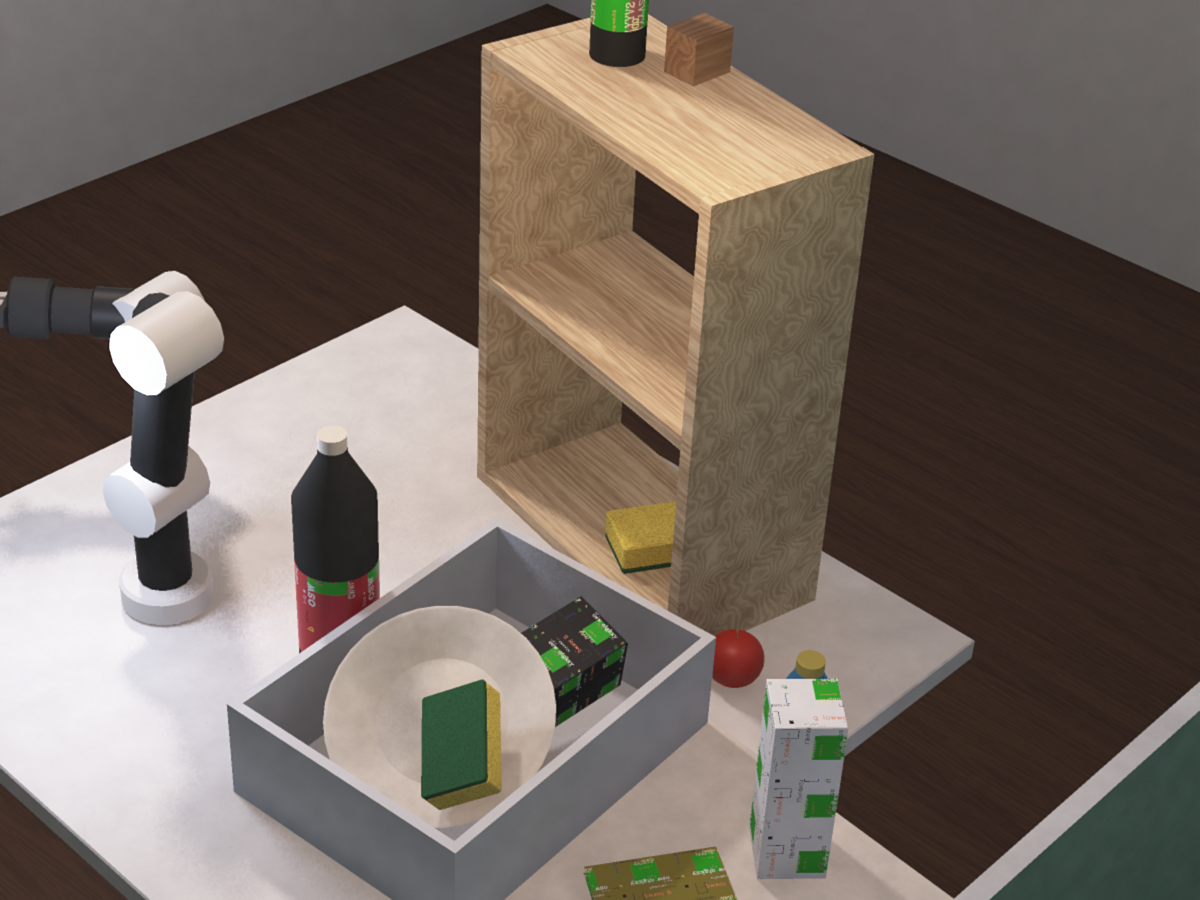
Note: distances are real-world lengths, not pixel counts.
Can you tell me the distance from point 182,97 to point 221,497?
2334 mm

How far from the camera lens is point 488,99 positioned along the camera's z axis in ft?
7.503

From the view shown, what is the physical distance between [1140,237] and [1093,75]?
0.355 metres

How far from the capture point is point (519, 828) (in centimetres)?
201.2

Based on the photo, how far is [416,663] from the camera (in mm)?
2134

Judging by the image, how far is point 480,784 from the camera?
79.01 inches

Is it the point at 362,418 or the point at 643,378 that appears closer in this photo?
the point at 643,378

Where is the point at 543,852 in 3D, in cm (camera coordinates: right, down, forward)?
(-5.5, 39.2, 207.3)

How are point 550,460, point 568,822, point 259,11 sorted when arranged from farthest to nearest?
point 259,11, point 550,460, point 568,822

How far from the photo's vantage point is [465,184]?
182.81 inches

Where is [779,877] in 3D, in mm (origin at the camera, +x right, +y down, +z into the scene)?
(176, 418, 2081)

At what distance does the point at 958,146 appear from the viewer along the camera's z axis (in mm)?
4691

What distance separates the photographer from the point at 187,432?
2233 mm

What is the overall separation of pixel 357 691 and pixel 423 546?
0.391 metres

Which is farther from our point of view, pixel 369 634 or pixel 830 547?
pixel 830 547

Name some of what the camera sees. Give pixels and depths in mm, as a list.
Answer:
- sponge [461, 745]: 2033 mm
- box [797, 778]: 2003 mm

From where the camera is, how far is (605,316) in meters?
2.356

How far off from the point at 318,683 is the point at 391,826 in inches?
9.41
